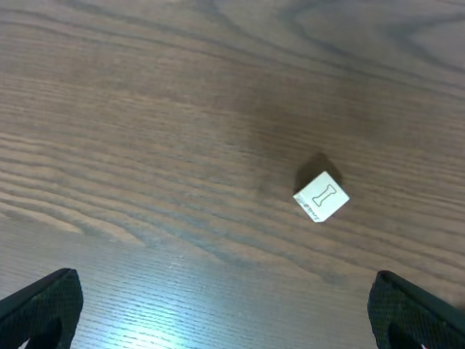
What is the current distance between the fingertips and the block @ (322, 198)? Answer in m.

0.181 m

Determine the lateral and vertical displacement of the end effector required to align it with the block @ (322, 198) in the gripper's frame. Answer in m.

0.081 m right, 0.058 m down

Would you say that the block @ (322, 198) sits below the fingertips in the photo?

no

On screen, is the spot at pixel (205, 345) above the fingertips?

no

